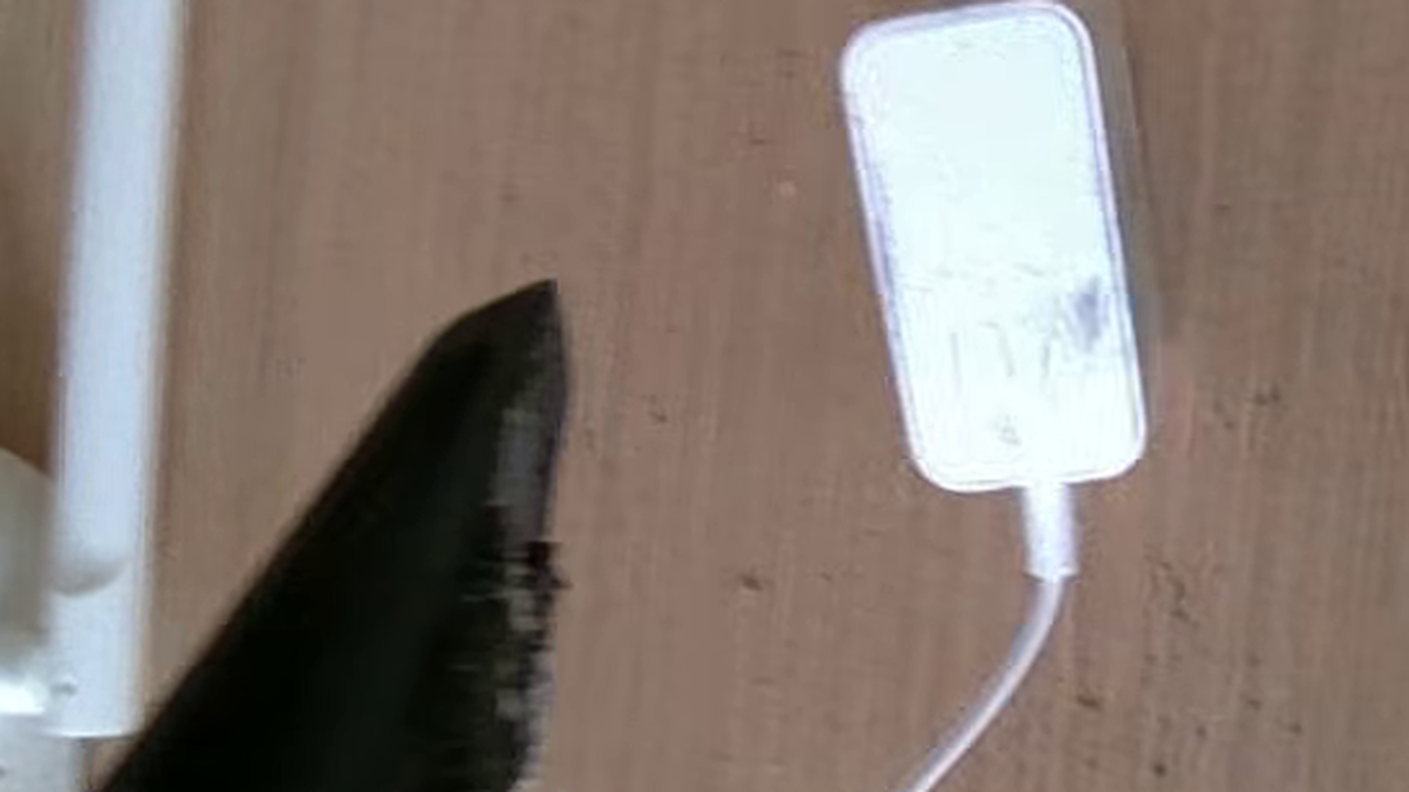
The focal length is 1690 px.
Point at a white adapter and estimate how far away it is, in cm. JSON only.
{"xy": [984, 83], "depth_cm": 19.4}
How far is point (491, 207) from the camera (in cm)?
26.6
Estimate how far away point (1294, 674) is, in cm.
23.4
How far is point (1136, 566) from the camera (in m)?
0.24
